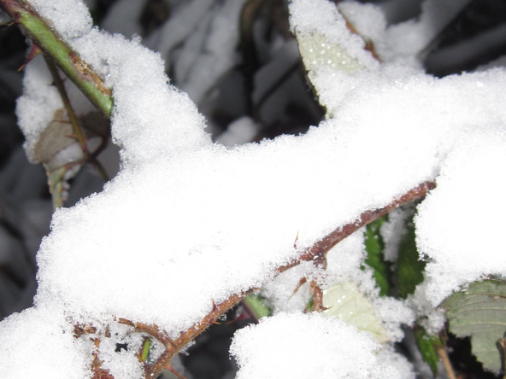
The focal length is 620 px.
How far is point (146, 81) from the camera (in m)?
0.148
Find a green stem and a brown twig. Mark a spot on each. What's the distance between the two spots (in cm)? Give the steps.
Green stem: at (64, 58), depth ≈ 14.2 cm
Brown twig: at (237, 296), depth ≈ 12.3 cm
Gap across the image ≈ 6.7 cm
Depth gap = 14.2 - 12.3 = 1.9 cm
Straight-line distance = √(gap across the image² + depth gap²) = √(6.7² + 1.9²) = 7.0 cm
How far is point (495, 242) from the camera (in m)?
0.126
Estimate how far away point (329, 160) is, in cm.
13.3
